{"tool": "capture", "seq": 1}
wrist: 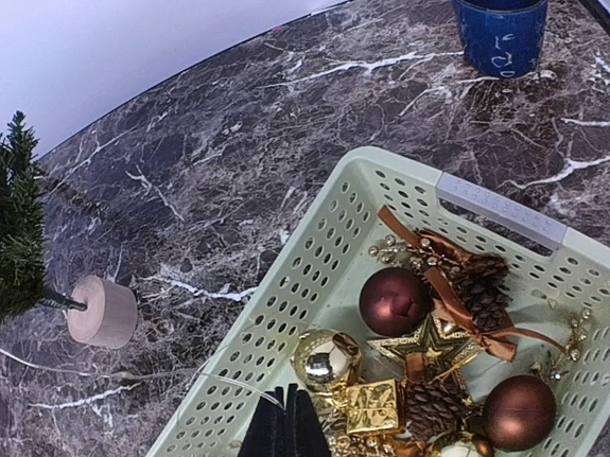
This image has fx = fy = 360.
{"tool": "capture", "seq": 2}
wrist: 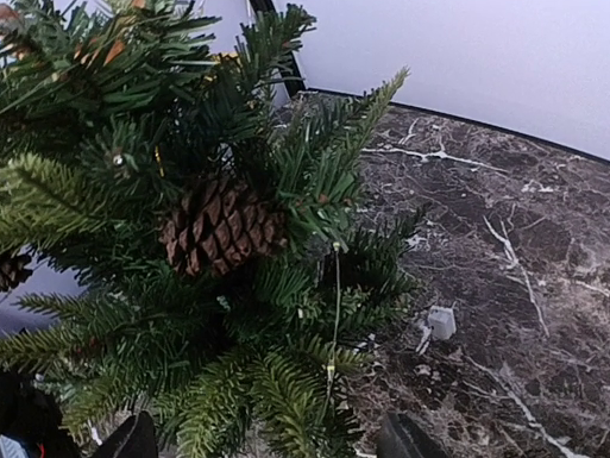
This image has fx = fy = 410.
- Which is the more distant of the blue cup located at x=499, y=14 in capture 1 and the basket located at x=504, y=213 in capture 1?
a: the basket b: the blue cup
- b
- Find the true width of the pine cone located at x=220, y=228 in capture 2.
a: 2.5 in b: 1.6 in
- b
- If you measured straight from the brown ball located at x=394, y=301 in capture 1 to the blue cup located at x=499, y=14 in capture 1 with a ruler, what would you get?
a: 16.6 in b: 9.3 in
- b
